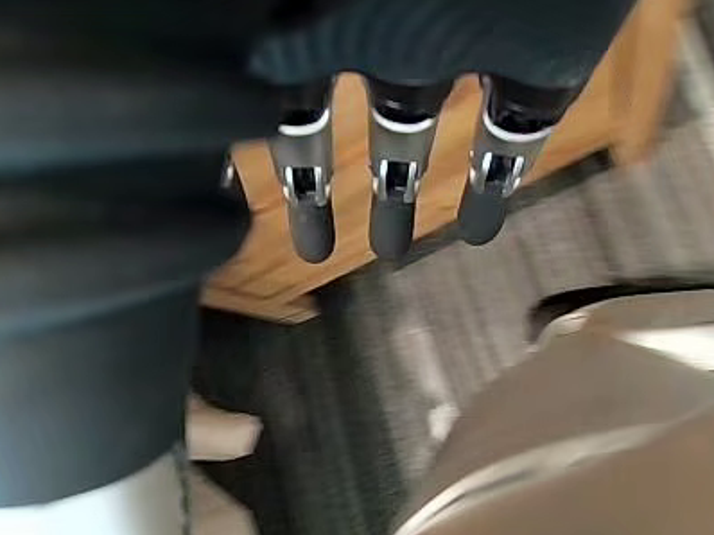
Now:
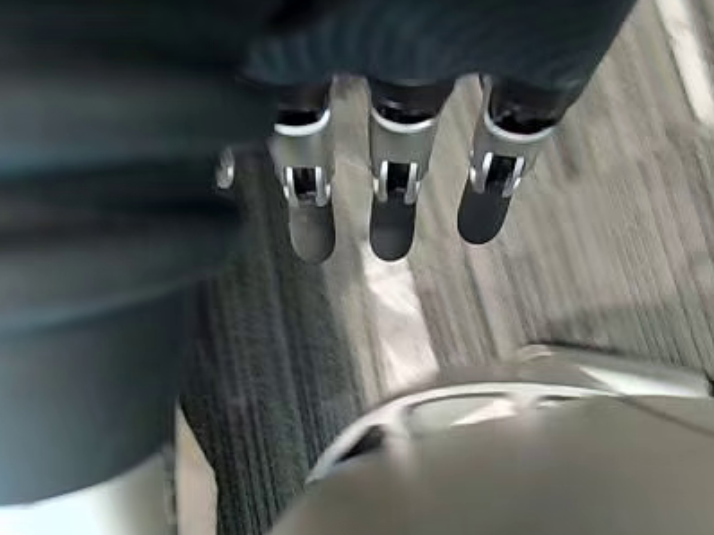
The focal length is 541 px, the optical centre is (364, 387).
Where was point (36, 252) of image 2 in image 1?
on the gripper
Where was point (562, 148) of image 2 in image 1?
hidden
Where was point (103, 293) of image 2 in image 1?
on the gripper
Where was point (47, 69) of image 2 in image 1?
on the gripper
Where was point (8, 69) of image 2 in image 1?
on the gripper
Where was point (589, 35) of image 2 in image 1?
on the gripper
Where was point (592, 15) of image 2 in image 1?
on the gripper
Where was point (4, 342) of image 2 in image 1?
on the gripper
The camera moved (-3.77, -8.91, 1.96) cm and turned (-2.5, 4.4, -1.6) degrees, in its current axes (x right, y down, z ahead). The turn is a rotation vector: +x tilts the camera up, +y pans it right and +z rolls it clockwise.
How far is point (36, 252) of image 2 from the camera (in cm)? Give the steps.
Match in image 1: it moves with the camera, so can't triangulate
Depth: about 4.8 cm
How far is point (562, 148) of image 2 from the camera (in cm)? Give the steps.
Match in image 1: hidden, so can't triangulate
Depth: about 54.3 cm
